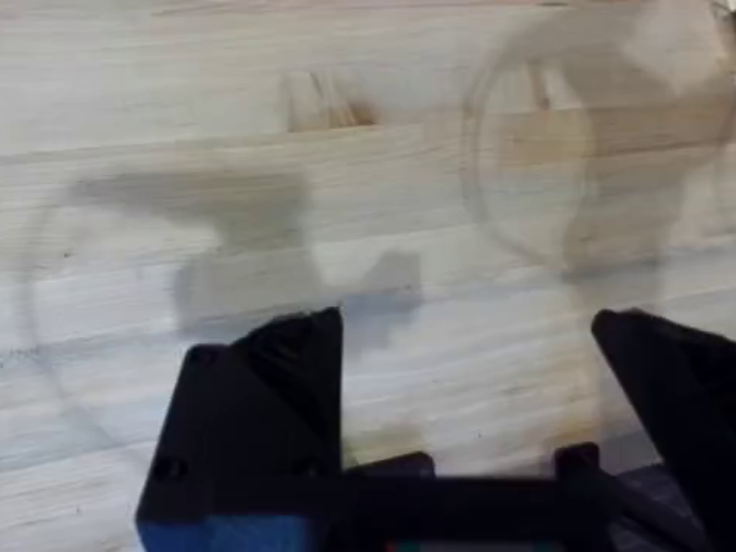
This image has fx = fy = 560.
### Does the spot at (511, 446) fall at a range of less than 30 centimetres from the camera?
No.

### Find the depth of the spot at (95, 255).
~40.9 centimetres.

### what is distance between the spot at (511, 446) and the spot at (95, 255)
~40.0 centimetres.

